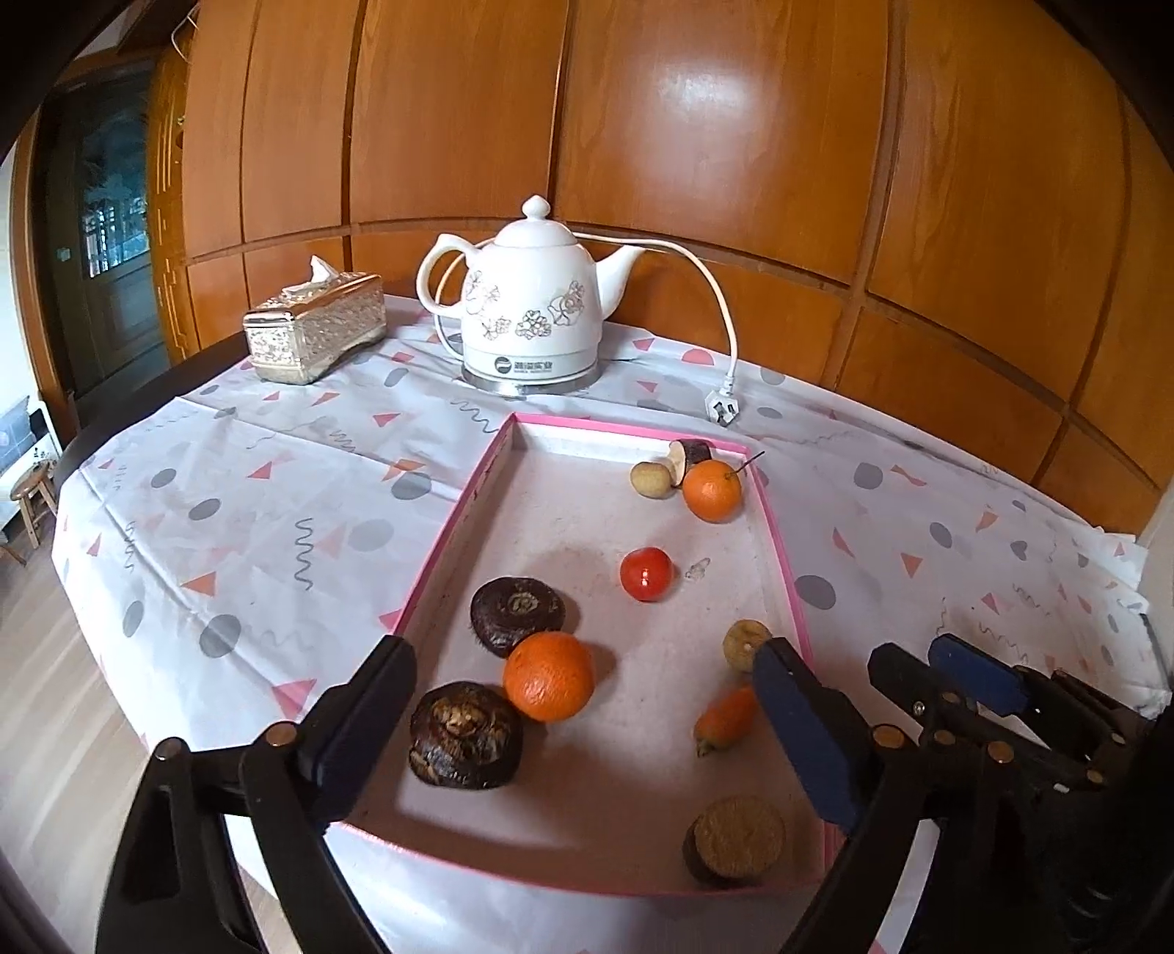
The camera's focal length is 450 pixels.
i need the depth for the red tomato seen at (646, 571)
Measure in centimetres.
22.9 cm
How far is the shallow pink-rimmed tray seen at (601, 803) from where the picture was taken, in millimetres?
154 mm
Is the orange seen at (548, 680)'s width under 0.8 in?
no
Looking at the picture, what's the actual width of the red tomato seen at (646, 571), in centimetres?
2.8 cm
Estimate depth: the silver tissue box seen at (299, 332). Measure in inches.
15.8 in
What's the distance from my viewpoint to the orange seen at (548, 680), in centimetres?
16.3 cm
